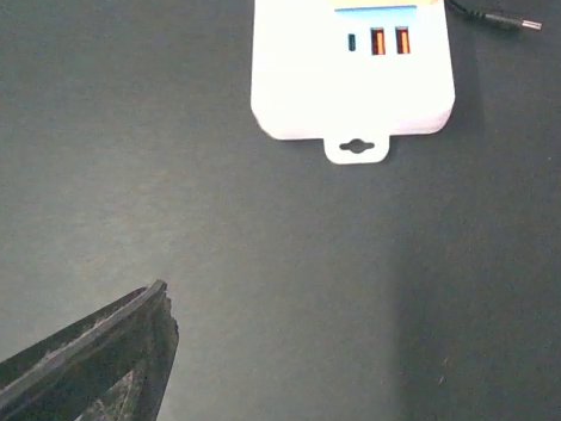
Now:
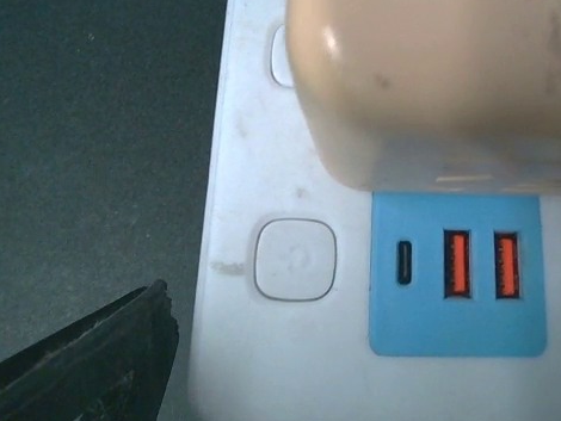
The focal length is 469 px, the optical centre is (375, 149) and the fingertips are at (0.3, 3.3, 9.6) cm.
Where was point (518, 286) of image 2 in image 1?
[409, 49]
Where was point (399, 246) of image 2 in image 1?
[349, 36]
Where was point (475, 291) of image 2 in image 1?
[387, 51]
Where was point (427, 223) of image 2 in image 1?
[362, 25]
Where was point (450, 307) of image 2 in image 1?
[375, 58]
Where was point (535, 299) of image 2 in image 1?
[417, 52]
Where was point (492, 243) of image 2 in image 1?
[395, 32]
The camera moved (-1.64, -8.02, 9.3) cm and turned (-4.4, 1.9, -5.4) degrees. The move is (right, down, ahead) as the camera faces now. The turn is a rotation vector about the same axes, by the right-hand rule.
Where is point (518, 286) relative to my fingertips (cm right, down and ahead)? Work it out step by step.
Same point in image 1: (409, 49)
Lens distortion: small
Corrected for the turn = (409, 49) rotated by (4.4, -1.9, 5.4) degrees = (405, 14)
Disparity in y = 14 - 286 = -272 px
Pixels from centre = 14 - 149 = -135 px
Depth = (focal length * move down - pixels from centre * move ahead) / disparity = (469 * (-8.02) - (-135) * 9.3) / (-272) = (-3761.38 - (-1255.5)) / (-272) = -2505.88 / (-272) = 9.2 cm
Right of the camera = (x - centre x) * depth / focal length = (518 - 375) * 9.2 / 469 = 2.8 cm
Down from the camera = (y - centre y) * depth / focal length = (286 - 149) * 9.2 / 469 = 2.7 cm
Offset = (right, down, depth) - fingertips = (2.8, 2.7, 9.2) - (0.3, 3.3, 9.6) = (2.5, -0.6, -0.4) cm
Between the fingers? maybe
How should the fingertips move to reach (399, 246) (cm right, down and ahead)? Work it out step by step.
Same point in image 1: (349, 36)
Lens distortion: small
Corrected for the turn = (349, 36) rotated by (4.4, -1.9, 5.4) degrees = (345, -6)
Disparity in y = -6 - 246 = -252 px
Pixels from centre = -6 - 149 = -155 px
Depth = (focal length * move down - pixels from centre * move ahead) / disparity = (469 * (-8.02) - (-155) * 9.3) / (-252) = (-3761.38 - (-1441.5)) / (-252) = -2319.88 / (-252) = 9.2 cm
Right of the camera = (x - centre x) * depth / focal length = (399 - 375) * 9.2 / 469 = 0.5 cm
Down from the camera = (y - centre y) * depth / focal length = (246 - 149) * 9.2 / 469 = 1.9 cm
Offset = (right, down, depth) - fingertips = (0.5, 1.9, 9.2) - (0.3, 3.3, 9.6) = (0.2, -1.4, -0.4) cm
Between the fingers? maybe
